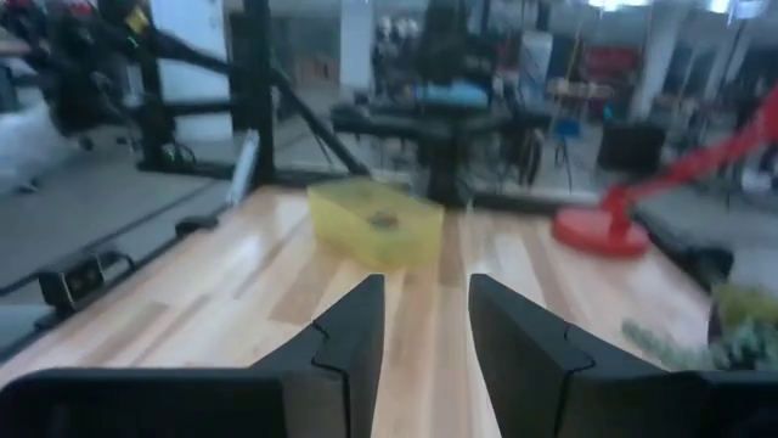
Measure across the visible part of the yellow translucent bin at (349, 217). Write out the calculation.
Actual size ≈ 20.9 cm
Opposite edges: (308, 196), (439, 250)
Size in pixels = √((439 - 308)² + (250 - 196)²) = 142 px
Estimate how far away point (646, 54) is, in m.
3.925
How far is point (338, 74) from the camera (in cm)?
364.4
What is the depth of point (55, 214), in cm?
232.9
